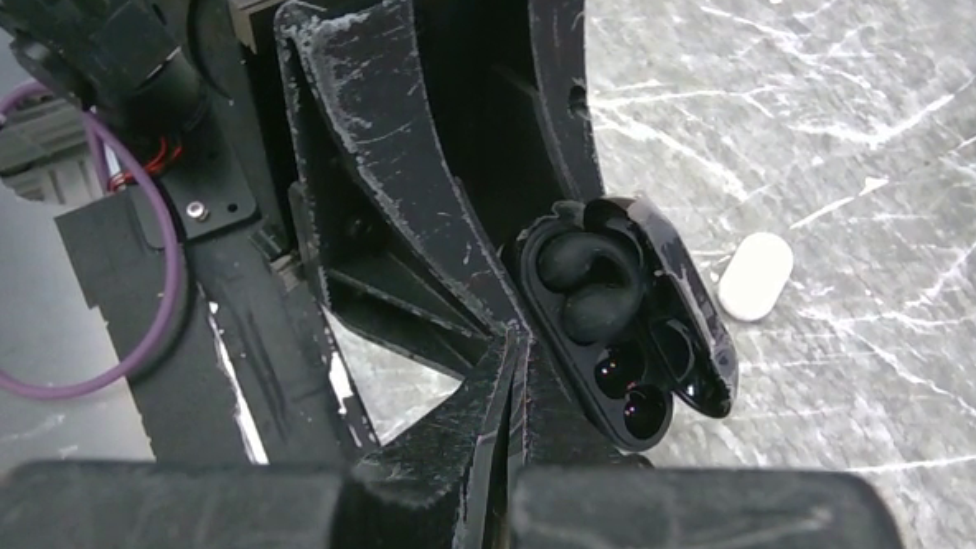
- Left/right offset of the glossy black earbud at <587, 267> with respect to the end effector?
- 0.017 m to the right
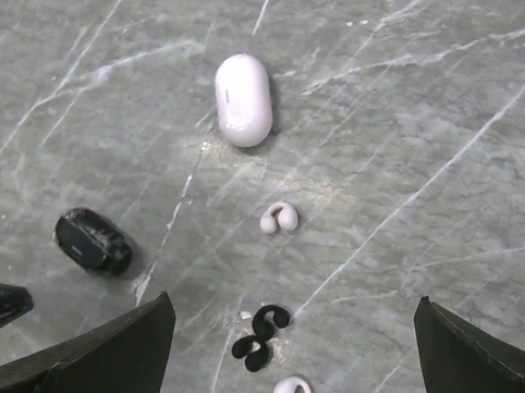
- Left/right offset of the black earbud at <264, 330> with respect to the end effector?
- 0.026 m to the left
